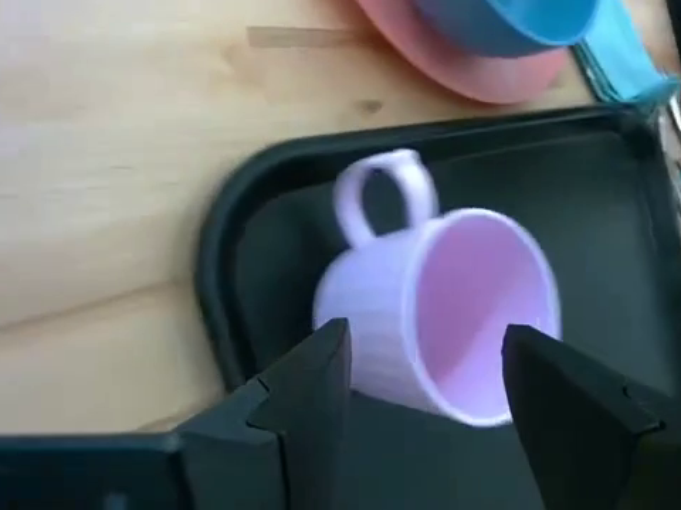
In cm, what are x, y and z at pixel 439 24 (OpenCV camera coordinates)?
(6.1, -14.2, 27.8)

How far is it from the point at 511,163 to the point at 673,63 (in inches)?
14.29

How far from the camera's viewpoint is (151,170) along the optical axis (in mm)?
212

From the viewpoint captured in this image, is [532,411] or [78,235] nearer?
[532,411]

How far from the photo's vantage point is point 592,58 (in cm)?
39.9

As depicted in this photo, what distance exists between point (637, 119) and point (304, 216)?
0.355 metres

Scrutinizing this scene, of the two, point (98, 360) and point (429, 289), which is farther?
point (429, 289)

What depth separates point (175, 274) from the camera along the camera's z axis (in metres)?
0.211

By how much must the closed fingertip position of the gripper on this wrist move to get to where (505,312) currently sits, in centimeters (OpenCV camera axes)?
(5.5, 0.6, 9.6)

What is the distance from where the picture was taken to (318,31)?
265 millimetres

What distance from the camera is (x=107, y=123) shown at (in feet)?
0.673

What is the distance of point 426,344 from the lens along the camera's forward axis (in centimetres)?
23.1

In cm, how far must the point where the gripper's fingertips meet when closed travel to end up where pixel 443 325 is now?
12.5

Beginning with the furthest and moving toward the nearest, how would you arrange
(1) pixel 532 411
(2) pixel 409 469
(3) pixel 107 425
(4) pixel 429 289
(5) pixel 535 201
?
(5) pixel 535 201 > (2) pixel 409 469 > (4) pixel 429 289 > (3) pixel 107 425 > (1) pixel 532 411

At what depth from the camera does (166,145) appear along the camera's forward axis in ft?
0.709

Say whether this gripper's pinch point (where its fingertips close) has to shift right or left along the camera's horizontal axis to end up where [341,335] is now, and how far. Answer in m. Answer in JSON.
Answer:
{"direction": "left", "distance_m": 0.021}

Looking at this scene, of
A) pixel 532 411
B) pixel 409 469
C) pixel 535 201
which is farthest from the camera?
pixel 535 201

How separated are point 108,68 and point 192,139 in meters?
0.043

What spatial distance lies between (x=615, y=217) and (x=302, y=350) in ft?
1.338

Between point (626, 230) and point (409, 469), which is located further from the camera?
point (626, 230)

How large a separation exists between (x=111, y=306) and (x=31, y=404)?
0.044 m

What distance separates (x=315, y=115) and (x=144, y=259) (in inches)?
4.65

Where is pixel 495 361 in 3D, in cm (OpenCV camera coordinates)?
(7.0, 4.8, 19.9)

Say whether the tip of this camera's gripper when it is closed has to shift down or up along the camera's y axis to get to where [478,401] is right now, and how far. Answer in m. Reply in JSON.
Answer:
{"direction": "down", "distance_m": 0.040}

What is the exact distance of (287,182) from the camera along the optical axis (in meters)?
0.234

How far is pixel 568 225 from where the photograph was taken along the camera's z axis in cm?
36.0

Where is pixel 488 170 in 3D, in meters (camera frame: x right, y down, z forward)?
(0.106, -0.060, 0.319)
